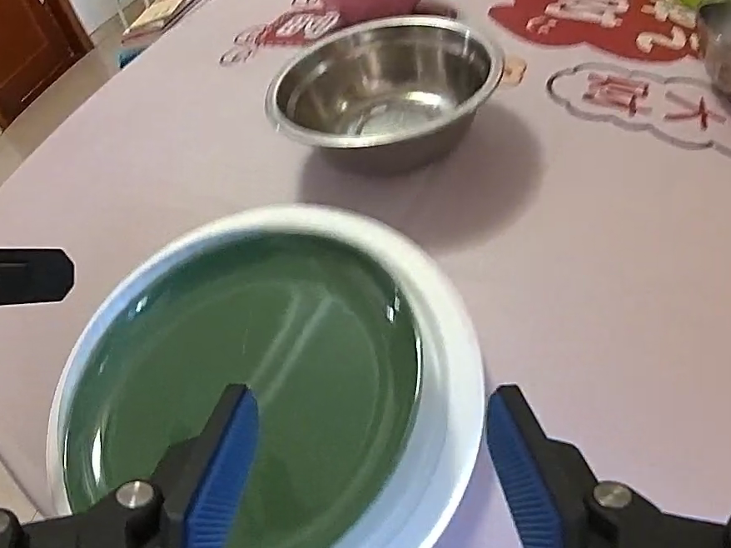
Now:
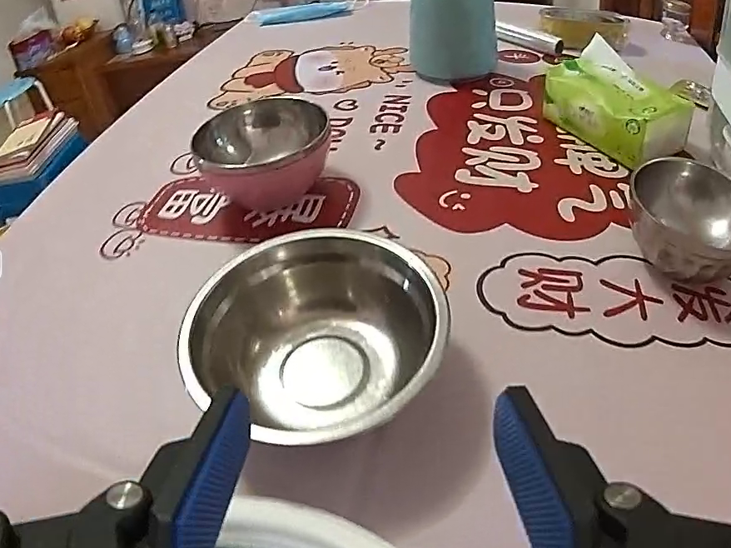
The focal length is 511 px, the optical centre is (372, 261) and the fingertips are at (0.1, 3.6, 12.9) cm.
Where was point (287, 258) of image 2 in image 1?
[372, 40]
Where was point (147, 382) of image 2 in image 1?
[245, 142]
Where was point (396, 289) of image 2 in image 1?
[457, 60]
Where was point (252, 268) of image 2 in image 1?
[344, 47]
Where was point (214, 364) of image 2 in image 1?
[300, 108]
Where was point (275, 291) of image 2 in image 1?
[362, 65]
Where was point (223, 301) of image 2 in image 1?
[318, 64]
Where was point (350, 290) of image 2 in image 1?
[425, 67]
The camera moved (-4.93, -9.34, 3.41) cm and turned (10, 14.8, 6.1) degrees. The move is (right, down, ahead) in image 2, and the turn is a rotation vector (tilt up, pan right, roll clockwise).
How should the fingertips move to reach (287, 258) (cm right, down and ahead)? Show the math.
In image 1: (372, 40)
Lens distortion: too large to triangulate
Depth ≈ 32.7 cm
Right of the camera = (x - centre x) * depth / focal length = (287 - 372) * 32.7 / 511 = -5.4 cm
Down from the camera = (y - centre y) * depth / focal length = (258 - 261) * 32.7 / 511 = -0.2 cm
Offset = (right, down, depth) - fingertips = (-5.4, -0.2, 32.7) - (0.1, 3.6, 12.9) = (-5.5, -3.8, 19.8) cm
Between the fingers? no
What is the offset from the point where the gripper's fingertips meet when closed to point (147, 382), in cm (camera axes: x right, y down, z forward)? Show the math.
In image 1: (245, 142)
Lens distortion: too large to triangulate
Depth ≈ 31.4 cm
Right of the camera ≈ -15.1 cm
Down from the camera ≈ 8.2 cm
Offset = (right, down, depth) - fingertips = (-15.1, 8.2, 31.4) - (0.1, 3.6, 12.9) = (-15.2, 4.6, 18.5) cm
Between the fingers? no
